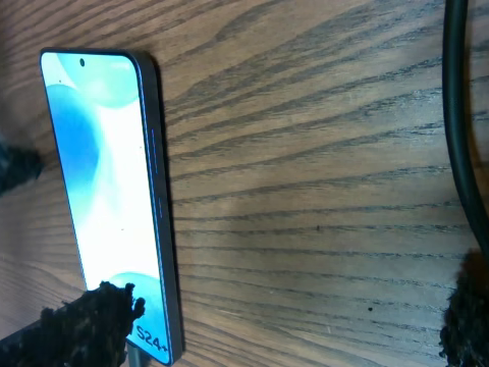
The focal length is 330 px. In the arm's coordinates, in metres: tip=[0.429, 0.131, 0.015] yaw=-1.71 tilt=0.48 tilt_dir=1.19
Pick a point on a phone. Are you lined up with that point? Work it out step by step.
Phone: pixel (118, 194)
Where the gripper would land: (326, 260)
Error right in the image ≈ -0.101 m
Error up in the image ≈ 0.009 m
Image right, in the arm's axes = (cos(yaw), sin(yaw)) = (cos(-1.71), sin(-1.71)) = (-0.139, -0.990)
Image up, in the arm's axes = (-sin(yaw), cos(yaw)) = (0.990, -0.139)
Move = error right × image right + error up × image up = -0.101 × (-0.139, -0.990) + 0.009 × (0.990, -0.139) = (0.023, 0.099) m
New position = tip + move = (0.429, 0.131) + (0.023, 0.099) = (0.452, 0.230) m
Distance to move = √(0.023² + 0.099²) = 0.102 m
Lined up (within 0.02 m)? 0.102 ≥ 0.02, so no
